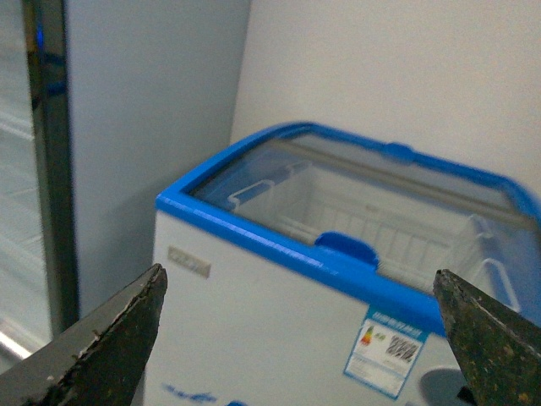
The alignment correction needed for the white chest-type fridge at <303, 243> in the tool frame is 3.1 cm right and 17.3 cm down.
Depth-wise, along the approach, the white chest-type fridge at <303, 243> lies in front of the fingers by 25.7 cm.
